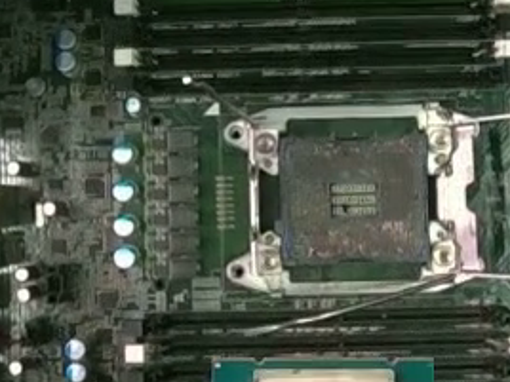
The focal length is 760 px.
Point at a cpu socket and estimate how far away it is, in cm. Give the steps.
Pixel: (360, 208)
Edges: (250, 202), (467, 197)
Size in the image = √((467 - 250)² + (202 - 197)²) = 217 px
Real size ≈ 8.5 cm
Depth = focal length · real size / size in the image = 760 · 8.5 / 217 = 29.8 cm
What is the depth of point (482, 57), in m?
0.301
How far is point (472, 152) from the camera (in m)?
0.305
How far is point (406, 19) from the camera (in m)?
0.305
